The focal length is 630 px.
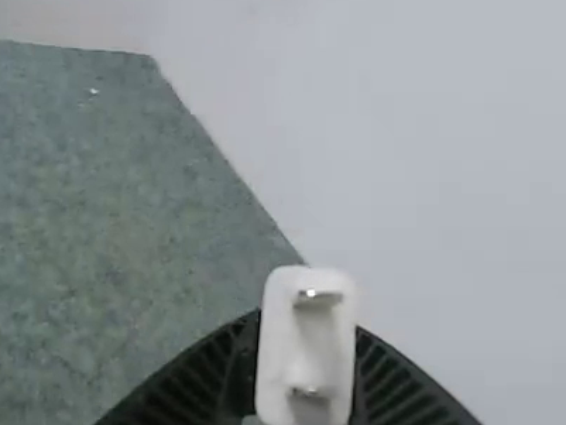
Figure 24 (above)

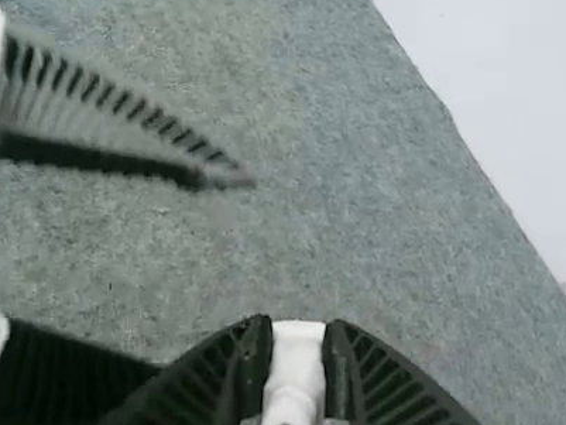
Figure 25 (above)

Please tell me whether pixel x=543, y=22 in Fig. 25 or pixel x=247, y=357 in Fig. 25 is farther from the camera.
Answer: pixel x=543, y=22 in Fig. 25
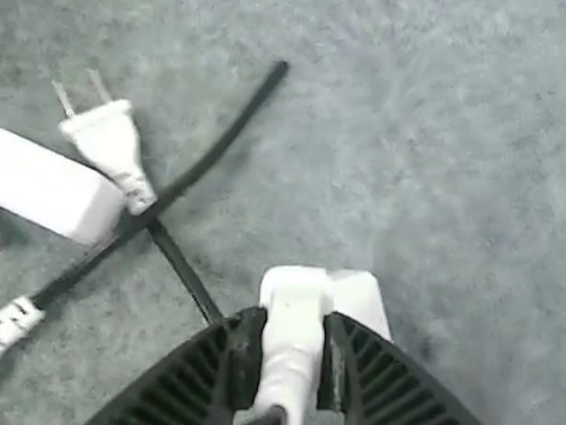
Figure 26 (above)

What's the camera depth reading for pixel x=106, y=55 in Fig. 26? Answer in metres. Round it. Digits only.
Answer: 0.23
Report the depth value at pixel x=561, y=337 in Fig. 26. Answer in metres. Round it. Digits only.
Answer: 0.26
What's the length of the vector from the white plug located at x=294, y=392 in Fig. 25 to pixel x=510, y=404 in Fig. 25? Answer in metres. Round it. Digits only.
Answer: 0.33
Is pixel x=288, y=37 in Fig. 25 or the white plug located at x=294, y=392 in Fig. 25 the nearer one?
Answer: white plug located at x=294, y=392 in Fig. 25
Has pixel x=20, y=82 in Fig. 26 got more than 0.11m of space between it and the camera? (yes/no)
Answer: yes
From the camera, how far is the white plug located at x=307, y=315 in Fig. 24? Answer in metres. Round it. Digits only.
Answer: 0.12
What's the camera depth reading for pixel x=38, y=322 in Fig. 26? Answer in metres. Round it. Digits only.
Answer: 0.22
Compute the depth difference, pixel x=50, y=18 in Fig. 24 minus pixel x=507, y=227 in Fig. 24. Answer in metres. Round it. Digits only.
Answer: 0.45
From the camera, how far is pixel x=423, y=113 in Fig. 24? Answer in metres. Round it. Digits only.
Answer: 0.51
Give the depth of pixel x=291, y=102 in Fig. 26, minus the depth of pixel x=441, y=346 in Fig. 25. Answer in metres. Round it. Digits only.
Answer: -0.16
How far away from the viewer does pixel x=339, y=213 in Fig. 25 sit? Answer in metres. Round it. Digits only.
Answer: 0.42
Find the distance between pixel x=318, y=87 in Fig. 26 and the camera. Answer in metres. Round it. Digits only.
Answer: 0.24
